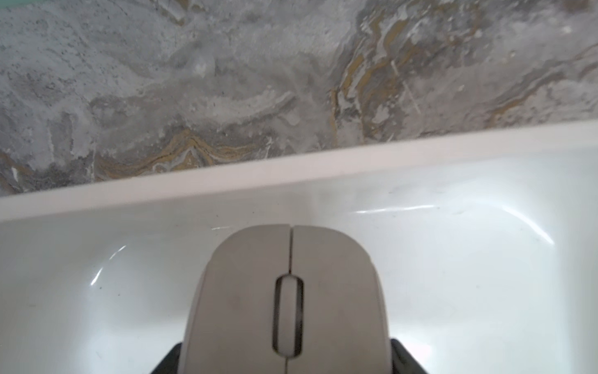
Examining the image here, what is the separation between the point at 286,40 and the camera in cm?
12.7

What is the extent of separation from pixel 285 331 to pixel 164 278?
8.2cm

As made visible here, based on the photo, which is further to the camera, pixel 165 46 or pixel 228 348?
pixel 165 46

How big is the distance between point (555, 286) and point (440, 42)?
0.112 meters

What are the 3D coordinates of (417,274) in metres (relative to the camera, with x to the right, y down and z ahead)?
(0.053, 0.037, 0.126)

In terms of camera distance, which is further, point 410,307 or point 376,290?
point 410,307

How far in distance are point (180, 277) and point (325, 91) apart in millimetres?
106

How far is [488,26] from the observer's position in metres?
0.125

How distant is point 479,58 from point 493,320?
108 millimetres

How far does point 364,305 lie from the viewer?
0.078 metres

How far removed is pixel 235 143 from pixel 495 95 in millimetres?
116

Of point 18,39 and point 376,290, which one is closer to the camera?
point 376,290

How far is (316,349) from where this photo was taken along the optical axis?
0.235 ft

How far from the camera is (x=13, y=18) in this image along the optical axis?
12.8cm

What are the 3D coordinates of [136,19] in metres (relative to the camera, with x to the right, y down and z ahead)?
(-0.076, -0.073, 0.128)

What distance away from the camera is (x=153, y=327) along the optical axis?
0.129 meters

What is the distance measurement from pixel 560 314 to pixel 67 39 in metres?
0.254

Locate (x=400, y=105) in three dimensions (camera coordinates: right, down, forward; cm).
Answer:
(4.5, -3.4, 12.6)

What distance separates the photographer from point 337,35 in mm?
126

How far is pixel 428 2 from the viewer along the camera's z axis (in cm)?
12.5

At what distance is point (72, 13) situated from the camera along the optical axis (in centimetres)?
12.8
